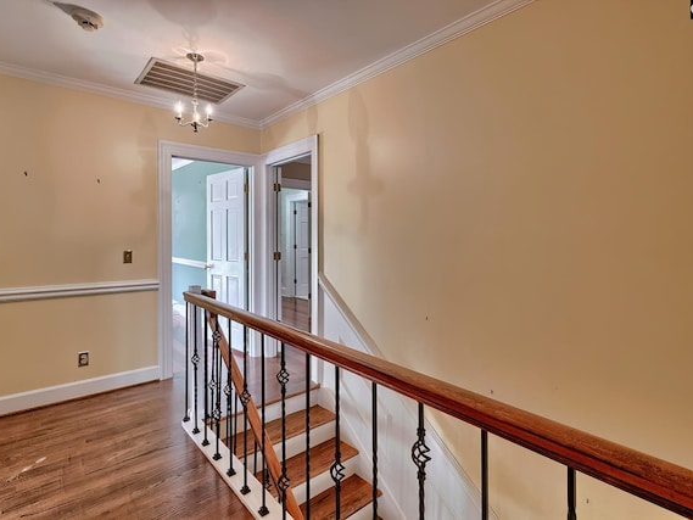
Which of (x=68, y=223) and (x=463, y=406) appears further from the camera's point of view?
(x=68, y=223)

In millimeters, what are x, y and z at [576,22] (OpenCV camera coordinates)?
(1047, -1082, 1680)

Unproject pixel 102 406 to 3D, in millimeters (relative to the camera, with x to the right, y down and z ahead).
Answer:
(-1832, 1098, 2678)

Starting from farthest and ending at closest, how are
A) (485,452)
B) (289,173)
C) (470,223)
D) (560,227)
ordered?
(289,173) → (470,223) → (560,227) → (485,452)

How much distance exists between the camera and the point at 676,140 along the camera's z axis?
144cm

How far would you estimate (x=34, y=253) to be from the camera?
8.57 ft

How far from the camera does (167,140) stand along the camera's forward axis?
125 inches

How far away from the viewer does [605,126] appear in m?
1.61

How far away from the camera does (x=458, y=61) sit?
6.98 ft

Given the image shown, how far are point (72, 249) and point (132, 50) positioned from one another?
1542 millimetres

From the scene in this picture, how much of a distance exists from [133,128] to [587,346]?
351 cm

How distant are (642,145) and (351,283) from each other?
6.17ft

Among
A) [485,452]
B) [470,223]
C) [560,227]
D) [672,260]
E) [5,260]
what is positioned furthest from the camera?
[5,260]

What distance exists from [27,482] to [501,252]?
108 inches

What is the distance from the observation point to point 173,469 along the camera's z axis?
6.44 ft

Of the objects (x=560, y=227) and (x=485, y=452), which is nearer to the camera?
(x=485, y=452)

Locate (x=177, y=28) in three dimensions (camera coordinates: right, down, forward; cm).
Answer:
(-97, -132, 204)

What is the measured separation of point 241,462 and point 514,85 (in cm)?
260

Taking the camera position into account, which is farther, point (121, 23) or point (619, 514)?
point (121, 23)

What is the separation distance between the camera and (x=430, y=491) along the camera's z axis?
2.34m

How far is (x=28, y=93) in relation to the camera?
2554 mm

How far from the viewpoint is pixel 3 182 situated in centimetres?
247

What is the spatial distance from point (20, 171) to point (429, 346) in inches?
122
